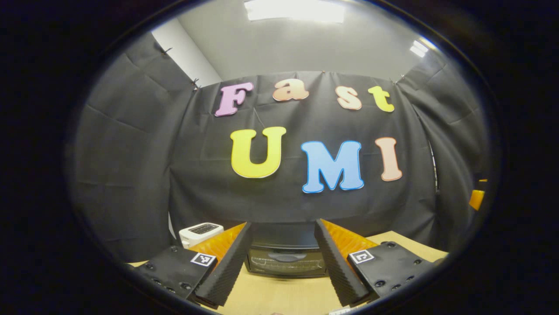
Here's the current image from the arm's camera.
From the camera's point of view, how much farther is the spot at pixel (248, 180) than the spot at pixel (322, 238) (cm)? A rough figure will do.
=> 63cm
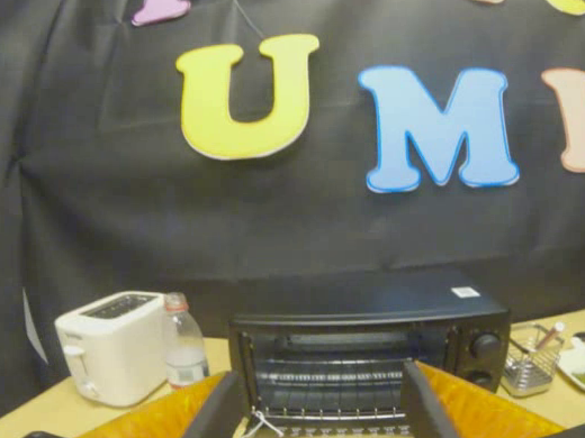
From the camera's point of view, how much farther is the spot at pixel (545, 292) than the spot at pixel (374, 312) (cm)? A rough figure will do.
=> 28cm
